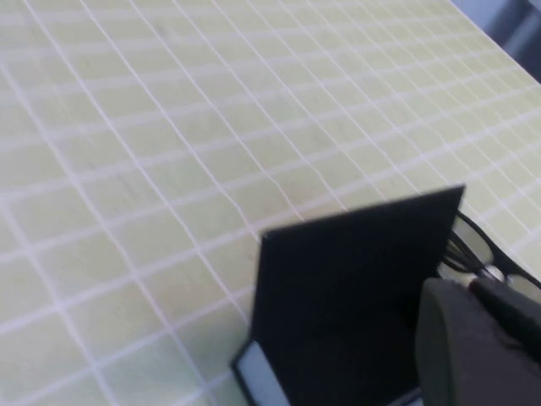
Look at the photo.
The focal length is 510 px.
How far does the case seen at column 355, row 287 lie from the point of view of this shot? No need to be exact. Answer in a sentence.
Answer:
It's roughly 31 cm from the lens.
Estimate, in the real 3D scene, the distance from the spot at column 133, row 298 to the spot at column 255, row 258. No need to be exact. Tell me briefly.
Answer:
9 cm
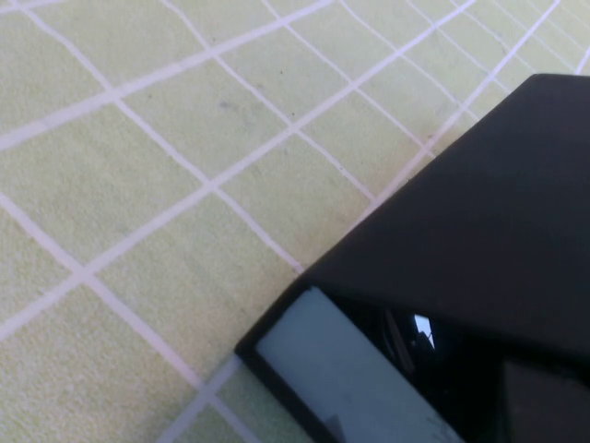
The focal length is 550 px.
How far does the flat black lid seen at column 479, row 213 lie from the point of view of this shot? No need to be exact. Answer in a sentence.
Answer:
It's roughly 13 cm from the lens.
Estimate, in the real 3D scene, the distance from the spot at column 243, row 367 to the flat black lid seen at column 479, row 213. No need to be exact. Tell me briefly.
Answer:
7 cm
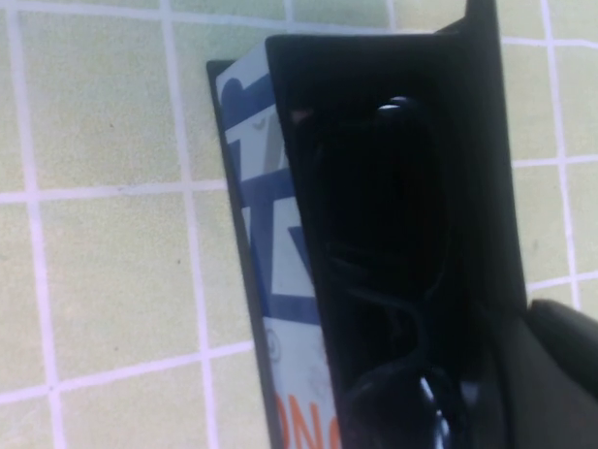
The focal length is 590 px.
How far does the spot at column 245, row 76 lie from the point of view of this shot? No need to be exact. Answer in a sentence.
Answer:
It's roughly 16 cm from the lens.
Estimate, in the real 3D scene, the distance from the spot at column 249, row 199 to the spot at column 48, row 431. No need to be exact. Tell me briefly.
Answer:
8 cm
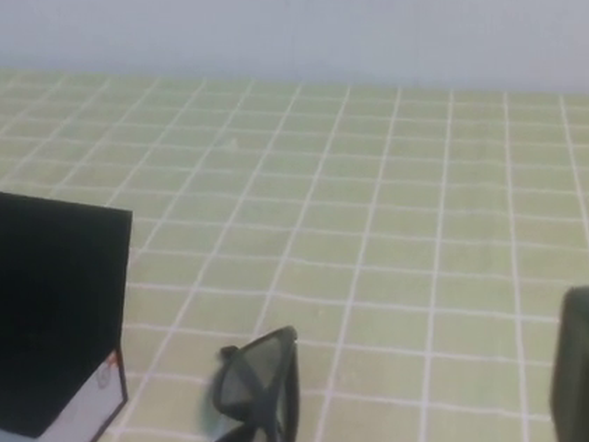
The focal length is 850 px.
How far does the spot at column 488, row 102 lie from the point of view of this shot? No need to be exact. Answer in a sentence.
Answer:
It's roughly 79 cm from the lens.
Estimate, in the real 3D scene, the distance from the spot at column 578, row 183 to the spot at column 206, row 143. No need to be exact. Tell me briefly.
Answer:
30 cm
